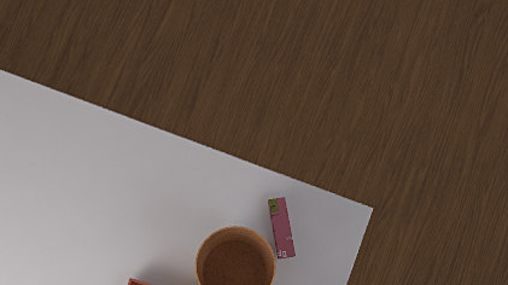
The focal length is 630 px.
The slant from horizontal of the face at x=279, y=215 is 1°.
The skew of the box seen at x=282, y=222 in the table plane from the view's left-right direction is 80°.
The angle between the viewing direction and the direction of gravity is 16°.
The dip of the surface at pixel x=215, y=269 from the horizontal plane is 0°.
